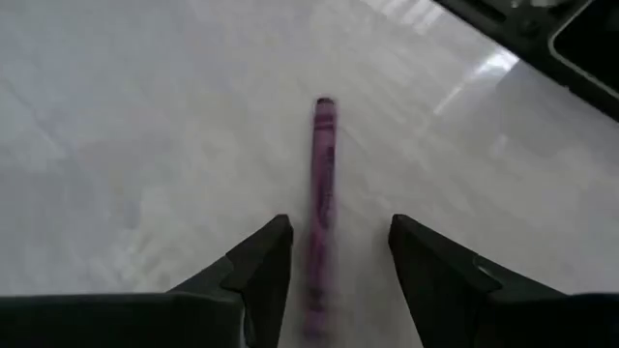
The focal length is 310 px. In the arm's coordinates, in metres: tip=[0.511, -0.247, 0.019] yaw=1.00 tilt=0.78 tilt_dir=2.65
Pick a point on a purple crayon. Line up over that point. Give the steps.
Purple crayon: pixel (325, 114)
Where the gripper would land: (341, 234)
Error right in the picture: about -0.005 m
Error up in the picture: about 0.047 m
Picture right, in the arm's axes = (cos(yaw), sin(yaw)) = (cos(1.00), sin(1.00)) = (0.540, 0.841)
Picture up, in the arm's axes = (-sin(yaw), cos(yaw)) = (-0.841, 0.540)
Move = error right * picture right + error up * picture up = -0.005 * (0.540, 0.841) + 0.047 * (-0.841, 0.540) = (-0.042, 0.021) m
New position = tip + move = (0.511, -0.247) + (-0.042, 0.021) = (0.469, -0.226) m
Length of the move = sqrt((-0.042)^2 + 0.021^2) = 0.047 m
Lined up to begin with (within 0.02 m)? 0.047 >= 0.02, so no
